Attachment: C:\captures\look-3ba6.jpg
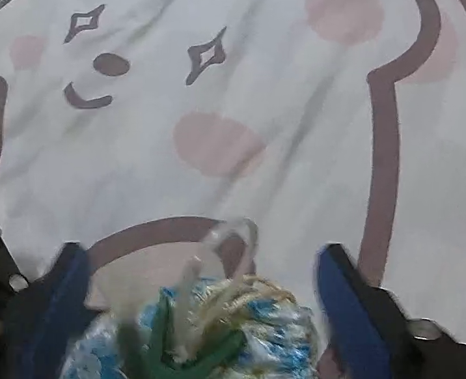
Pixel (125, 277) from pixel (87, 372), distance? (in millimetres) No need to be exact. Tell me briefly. approx 46 millimetres
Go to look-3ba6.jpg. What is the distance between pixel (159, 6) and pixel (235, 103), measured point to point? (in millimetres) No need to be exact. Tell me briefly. roughly 90 millimetres
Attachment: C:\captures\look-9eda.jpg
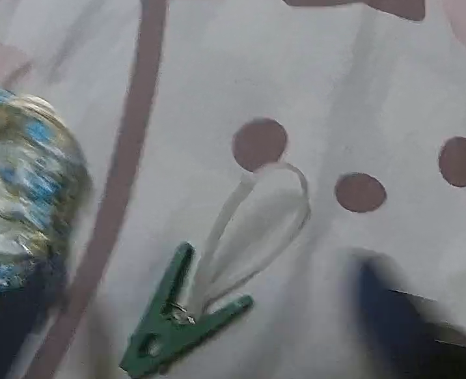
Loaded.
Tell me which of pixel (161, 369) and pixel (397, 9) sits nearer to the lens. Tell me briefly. Looks like pixel (161, 369).
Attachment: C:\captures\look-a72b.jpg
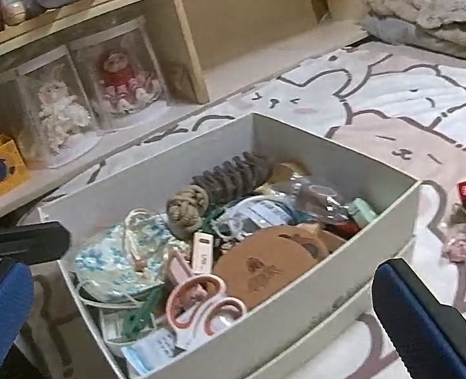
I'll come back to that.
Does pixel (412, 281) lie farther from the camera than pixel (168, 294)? No
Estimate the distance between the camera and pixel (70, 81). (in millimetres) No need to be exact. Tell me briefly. Close to 752 millimetres.
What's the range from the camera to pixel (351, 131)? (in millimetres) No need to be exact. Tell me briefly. Estimated at 676 millimetres.
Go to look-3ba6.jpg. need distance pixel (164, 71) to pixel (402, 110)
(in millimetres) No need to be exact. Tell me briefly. approx 121 millimetres
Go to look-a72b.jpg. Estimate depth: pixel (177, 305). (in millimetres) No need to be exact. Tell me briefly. 329 millimetres from the camera.
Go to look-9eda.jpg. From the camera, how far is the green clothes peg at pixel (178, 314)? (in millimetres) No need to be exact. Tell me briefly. 138 millimetres or so.
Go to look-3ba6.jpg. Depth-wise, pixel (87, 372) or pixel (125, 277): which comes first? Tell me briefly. Closer: pixel (87, 372)
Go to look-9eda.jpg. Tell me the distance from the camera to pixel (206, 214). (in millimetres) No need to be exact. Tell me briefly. 145 millimetres or so.
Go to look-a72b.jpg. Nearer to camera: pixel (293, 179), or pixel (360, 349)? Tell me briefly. pixel (360, 349)
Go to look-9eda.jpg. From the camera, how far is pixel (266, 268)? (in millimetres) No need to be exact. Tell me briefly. Approximately 140 millimetres.
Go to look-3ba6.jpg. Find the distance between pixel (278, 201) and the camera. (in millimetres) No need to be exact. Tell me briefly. Looks like 164 millimetres.
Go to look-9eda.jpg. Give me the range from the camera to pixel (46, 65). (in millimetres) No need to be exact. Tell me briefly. 158 millimetres.
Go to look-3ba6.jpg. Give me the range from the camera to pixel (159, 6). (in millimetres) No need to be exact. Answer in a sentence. I'd estimate 221 millimetres.
